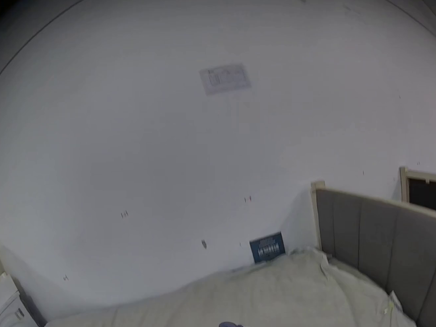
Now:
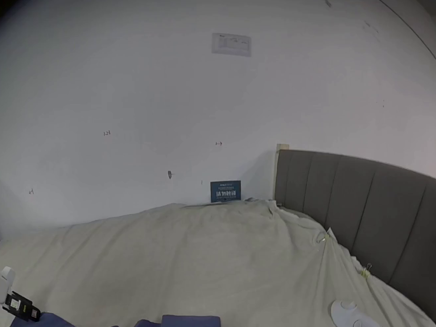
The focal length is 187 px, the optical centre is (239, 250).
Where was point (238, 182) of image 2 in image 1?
[279, 235]
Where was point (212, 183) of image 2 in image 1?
[252, 243]
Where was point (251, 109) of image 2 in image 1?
[272, 149]
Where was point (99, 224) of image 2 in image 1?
[144, 311]
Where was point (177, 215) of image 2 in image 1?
[223, 293]
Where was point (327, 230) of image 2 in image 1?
[390, 294]
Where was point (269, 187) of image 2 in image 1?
[313, 232]
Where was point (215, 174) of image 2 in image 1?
[252, 232]
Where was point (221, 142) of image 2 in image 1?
[250, 196]
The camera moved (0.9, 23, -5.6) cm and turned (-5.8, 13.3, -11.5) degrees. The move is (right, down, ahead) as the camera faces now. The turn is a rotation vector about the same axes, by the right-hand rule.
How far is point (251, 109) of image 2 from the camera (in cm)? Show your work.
Same point in image 1: (272, 149)
Lens distortion: too large to triangulate
Estimated depth ≈ 84.2 cm
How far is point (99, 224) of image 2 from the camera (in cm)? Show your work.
Same point in image 1: (144, 311)
Lens distortion: too large to triangulate
Estimated depth ≈ 74.9 cm
